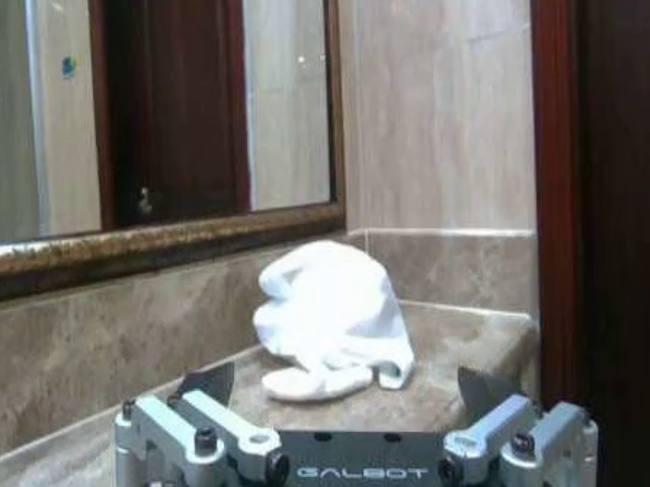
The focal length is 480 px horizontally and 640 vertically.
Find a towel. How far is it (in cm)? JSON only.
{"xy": [333, 319], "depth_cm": 68.5}
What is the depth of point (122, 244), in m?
0.597
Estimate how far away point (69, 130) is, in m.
1.767
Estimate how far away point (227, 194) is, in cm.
140.5
